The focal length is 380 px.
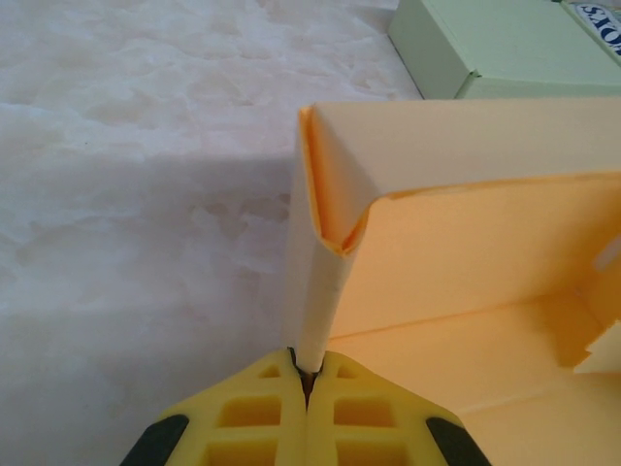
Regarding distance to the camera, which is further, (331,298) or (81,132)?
(81,132)

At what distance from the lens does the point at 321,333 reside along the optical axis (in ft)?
0.25

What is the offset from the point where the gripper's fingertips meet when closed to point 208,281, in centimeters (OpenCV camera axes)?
(-4.1, -1.6, 6.5)

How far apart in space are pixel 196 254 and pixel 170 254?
11mm

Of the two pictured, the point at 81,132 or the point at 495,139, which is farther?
the point at 81,132

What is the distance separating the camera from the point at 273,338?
0.15 metres

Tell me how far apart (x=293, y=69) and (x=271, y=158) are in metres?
0.08

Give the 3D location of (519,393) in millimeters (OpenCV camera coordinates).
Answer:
(84, 61, 147)

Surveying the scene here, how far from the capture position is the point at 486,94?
0.24 metres

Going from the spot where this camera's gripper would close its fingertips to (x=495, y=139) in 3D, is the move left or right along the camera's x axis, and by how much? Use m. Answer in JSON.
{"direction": "right", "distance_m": 0.038}

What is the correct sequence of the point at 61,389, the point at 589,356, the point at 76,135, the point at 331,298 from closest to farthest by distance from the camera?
the point at 331,298 < the point at 61,389 < the point at 589,356 < the point at 76,135

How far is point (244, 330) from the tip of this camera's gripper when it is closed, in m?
0.06

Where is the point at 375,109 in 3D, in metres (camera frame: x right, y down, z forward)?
(0.016, -0.027, 0.082)

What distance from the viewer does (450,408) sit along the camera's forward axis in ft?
0.47

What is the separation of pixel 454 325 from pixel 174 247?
0.406ft

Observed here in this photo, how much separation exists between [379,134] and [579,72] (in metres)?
0.27

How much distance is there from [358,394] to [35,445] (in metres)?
0.11

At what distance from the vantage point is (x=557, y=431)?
0.465 feet

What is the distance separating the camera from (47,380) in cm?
12.7

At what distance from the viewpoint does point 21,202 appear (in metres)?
0.16

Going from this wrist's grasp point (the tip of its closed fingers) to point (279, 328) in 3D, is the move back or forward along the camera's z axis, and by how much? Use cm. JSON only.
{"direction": "forward", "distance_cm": 6.1}

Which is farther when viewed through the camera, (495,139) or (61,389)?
(61,389)

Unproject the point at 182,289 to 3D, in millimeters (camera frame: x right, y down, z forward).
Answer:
(-49, 22, 155)

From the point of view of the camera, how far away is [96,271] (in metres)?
0.15

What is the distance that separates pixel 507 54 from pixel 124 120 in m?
0.24

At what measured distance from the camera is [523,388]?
14.8 cm

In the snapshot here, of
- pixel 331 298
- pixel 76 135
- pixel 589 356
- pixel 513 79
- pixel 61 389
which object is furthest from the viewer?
pixel 513 79
